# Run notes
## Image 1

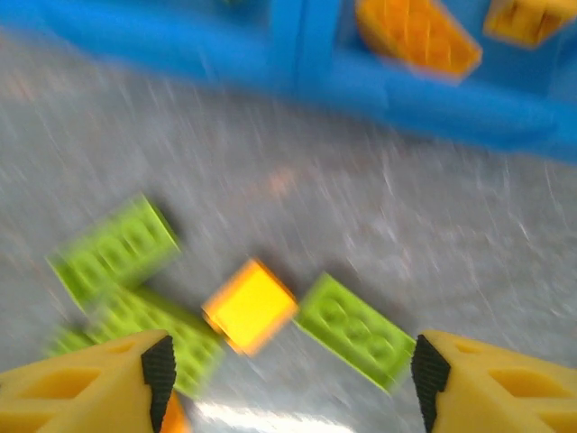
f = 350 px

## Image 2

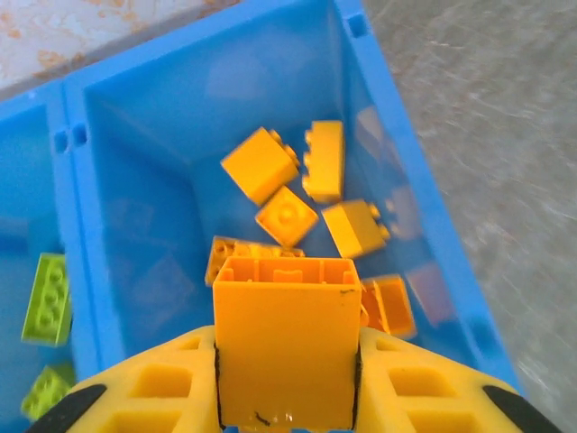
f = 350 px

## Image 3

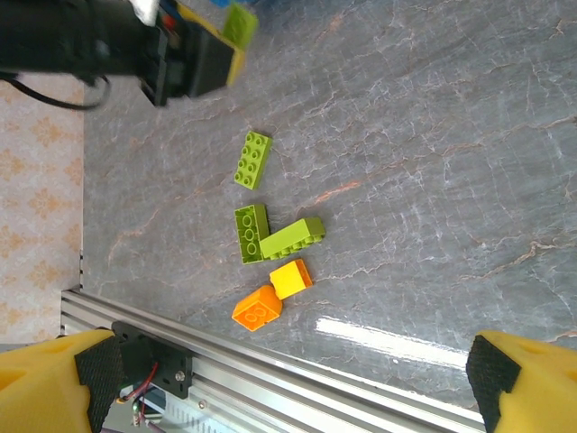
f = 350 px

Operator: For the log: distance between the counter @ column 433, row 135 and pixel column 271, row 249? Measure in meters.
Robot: 0.190
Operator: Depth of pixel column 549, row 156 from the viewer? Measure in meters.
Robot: 0.259
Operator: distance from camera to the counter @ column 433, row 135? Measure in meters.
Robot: 0.306
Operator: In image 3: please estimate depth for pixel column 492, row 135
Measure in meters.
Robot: 0.280
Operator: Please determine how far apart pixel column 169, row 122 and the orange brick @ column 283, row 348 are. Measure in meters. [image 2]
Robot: 0.183
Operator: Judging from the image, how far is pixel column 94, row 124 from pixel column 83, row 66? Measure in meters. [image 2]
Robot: 0.136
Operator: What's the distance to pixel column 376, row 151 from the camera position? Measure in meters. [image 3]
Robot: 0.336
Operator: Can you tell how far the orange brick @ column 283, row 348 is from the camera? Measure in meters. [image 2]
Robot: 0.078
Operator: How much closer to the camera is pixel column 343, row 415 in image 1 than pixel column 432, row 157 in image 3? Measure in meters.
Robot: 0.105
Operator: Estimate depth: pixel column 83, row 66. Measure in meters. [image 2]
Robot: 0.274
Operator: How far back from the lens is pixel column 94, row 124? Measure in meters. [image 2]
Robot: 0.177
